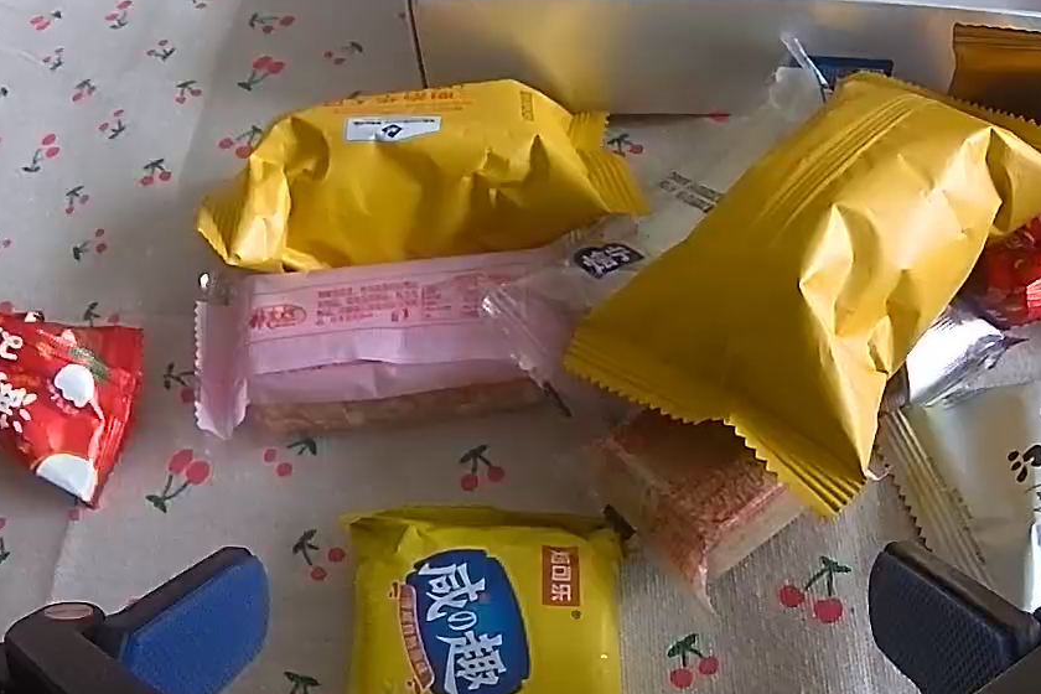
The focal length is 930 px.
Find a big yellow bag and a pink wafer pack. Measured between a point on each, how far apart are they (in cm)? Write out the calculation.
Big yellow bag: pixel (780, 321), depth ≈ 17.0 cm
Pink wafer pack: pixel (373, 343), depth ≈ 21.0 cm
Difference across the image ≈ 8.4 cm
Depth difference = 21.0 - 17.0 = 4.0 cm
Straight-line distance = sqrt(difference across the image^2 + depth difference^2) = sqrt(8.4^2 + 4.0^2) = 9.3 cm
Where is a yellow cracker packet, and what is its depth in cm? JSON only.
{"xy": [483, 663], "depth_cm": 17.0}
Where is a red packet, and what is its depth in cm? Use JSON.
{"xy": [36, 389], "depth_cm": 20.4}
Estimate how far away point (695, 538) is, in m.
0.180
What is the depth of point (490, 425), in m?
0.226
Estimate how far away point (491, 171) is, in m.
0.222
